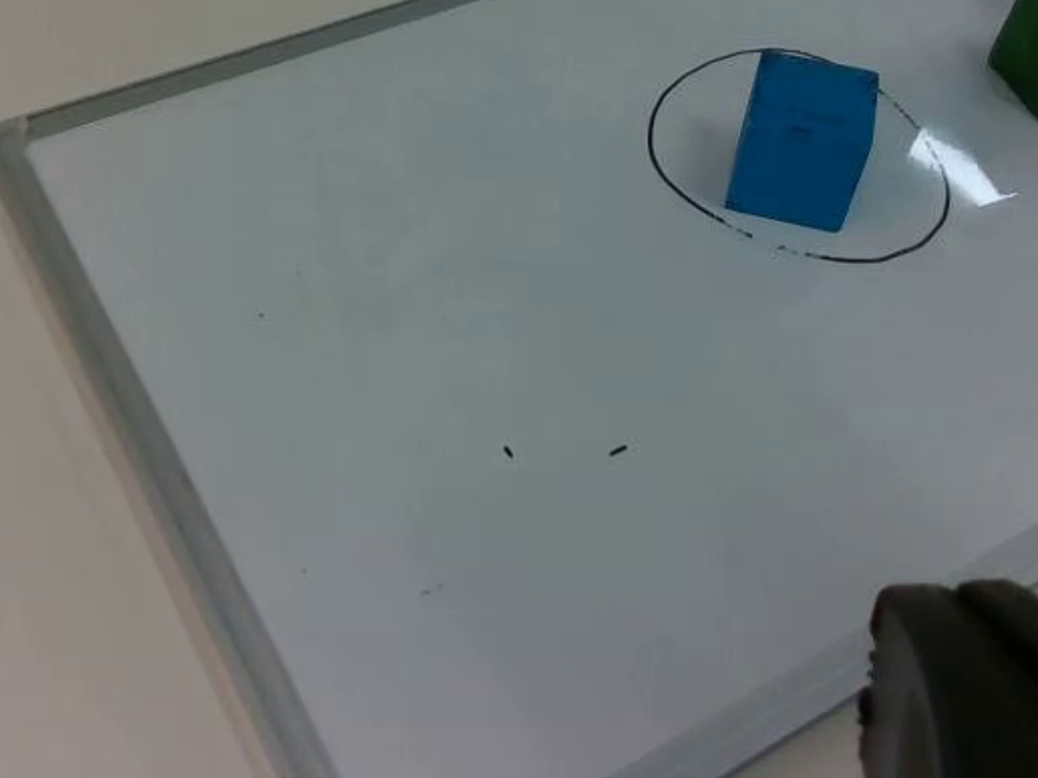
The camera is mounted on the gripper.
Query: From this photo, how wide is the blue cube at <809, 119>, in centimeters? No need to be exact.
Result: Around 5 cm.
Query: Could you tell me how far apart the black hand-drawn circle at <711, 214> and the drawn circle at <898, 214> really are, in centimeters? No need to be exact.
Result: Around 8 cm.
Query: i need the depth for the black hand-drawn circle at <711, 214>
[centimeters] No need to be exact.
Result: Around 54 cm.
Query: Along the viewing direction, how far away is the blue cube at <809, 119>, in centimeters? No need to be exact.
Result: Around 50 cm.
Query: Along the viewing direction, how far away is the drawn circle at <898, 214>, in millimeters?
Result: Around 541 mm.
